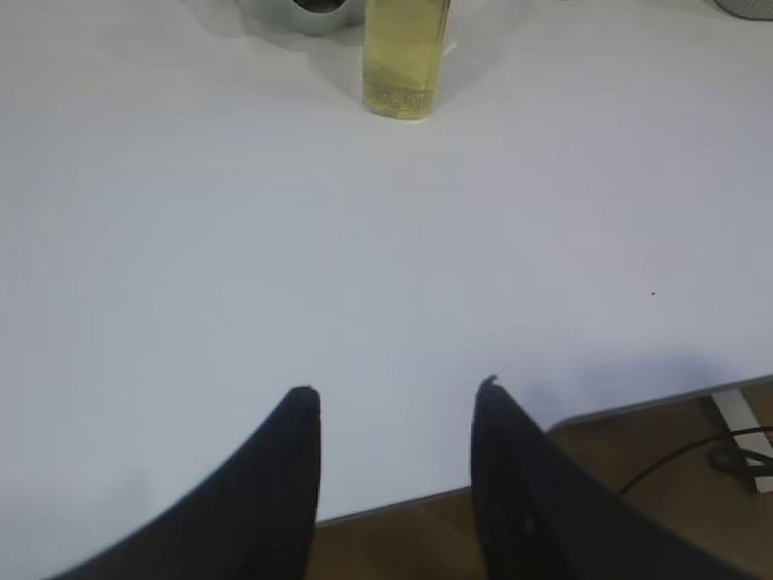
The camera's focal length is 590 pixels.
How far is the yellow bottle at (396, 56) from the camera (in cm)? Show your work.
Physical span ≈ 5.6 cm
Edges: (365, 54), (439, 60)
Span in pixels = sqrt((439 - 365)^2 + (60 - 54)^2) = 74 px
Depth = focal length * physical span / span in pixels = 590 * 5.6 / 74 = 44.6 cm
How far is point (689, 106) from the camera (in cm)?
51.9
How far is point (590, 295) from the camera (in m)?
0.41
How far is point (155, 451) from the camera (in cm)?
33.5
